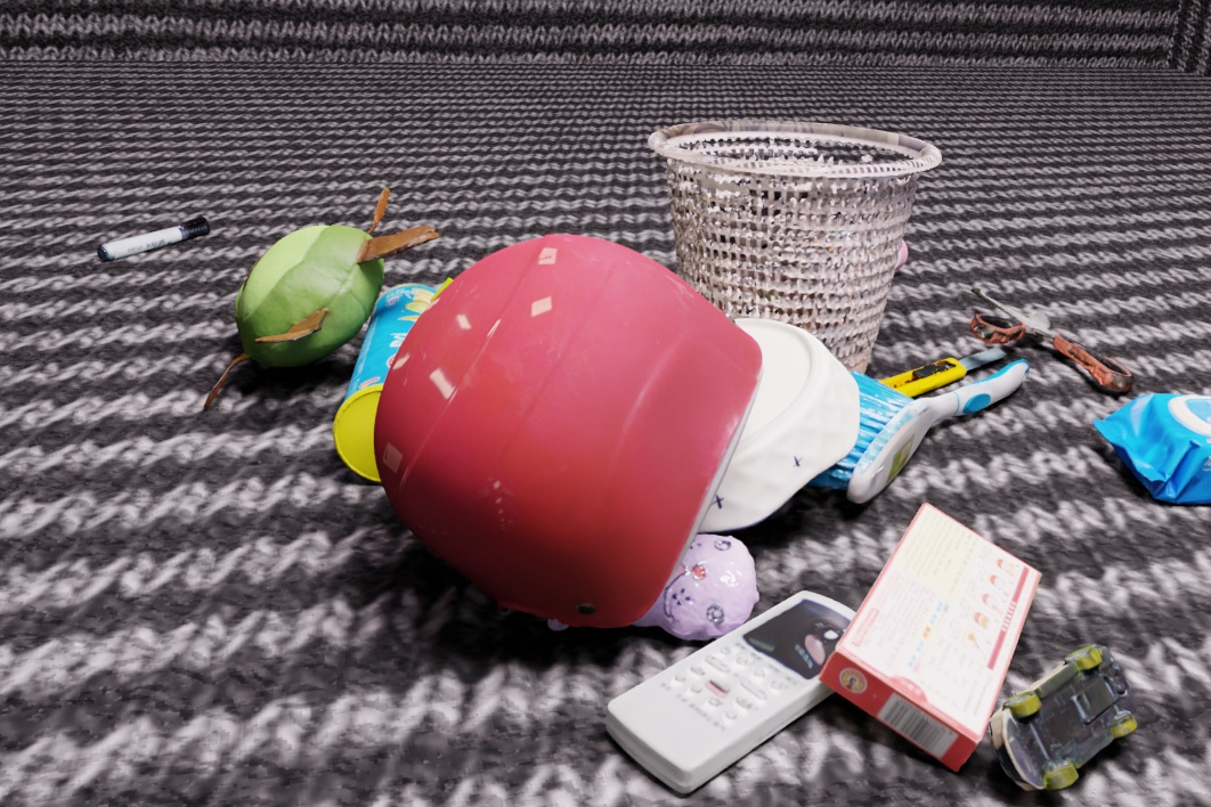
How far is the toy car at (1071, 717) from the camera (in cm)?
48.7
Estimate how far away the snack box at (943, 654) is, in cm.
54.4
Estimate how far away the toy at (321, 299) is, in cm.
81.1
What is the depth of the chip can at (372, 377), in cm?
76.7
